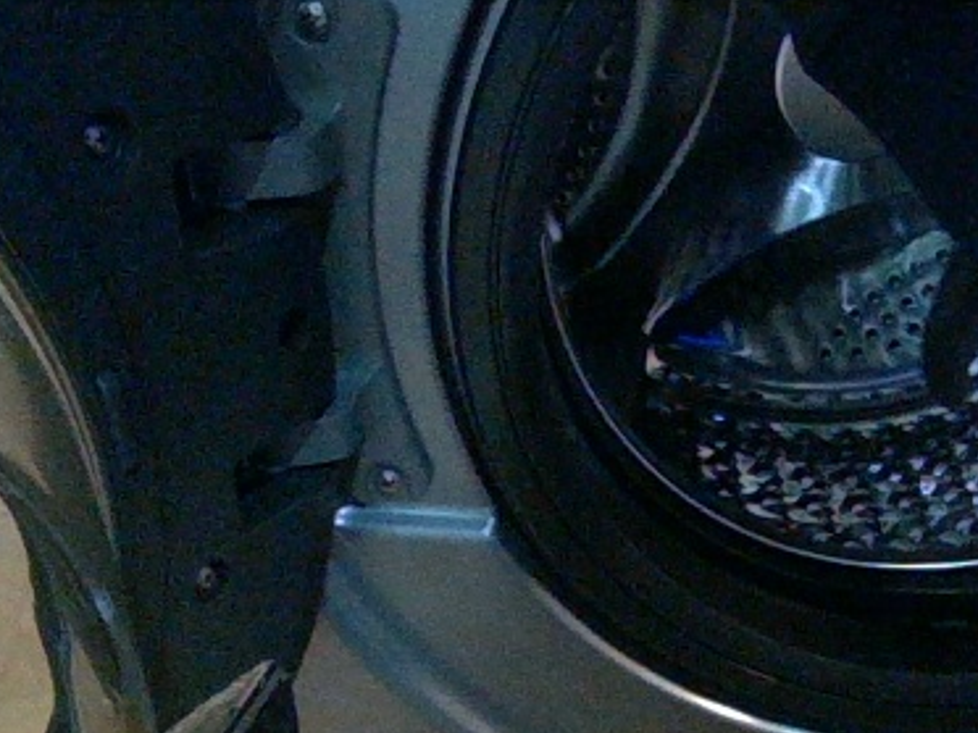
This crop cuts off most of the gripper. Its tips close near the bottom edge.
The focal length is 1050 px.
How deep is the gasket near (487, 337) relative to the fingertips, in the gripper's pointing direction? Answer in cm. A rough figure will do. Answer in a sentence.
Projected onto the approach axis, the distance from the fingertips to the gasket near (487, 337) comes to 24 centimeters.

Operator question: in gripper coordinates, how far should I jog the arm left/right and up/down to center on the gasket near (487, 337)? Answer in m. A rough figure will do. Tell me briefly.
Move 0.05 meters to the left and 0.05 meters down.

